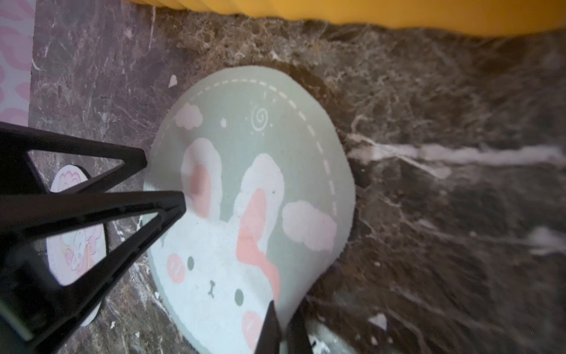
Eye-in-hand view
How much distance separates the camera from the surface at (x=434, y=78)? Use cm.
Around 7.7 cm.
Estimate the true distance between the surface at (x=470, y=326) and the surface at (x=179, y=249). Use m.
Around 0.161 m.
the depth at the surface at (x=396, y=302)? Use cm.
Around 8.4 cm.
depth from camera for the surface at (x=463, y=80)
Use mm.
Around 73 mm.
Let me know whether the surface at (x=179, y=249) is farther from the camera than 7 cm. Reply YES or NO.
YES.
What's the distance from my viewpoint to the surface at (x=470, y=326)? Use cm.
Around 7.3 cm.
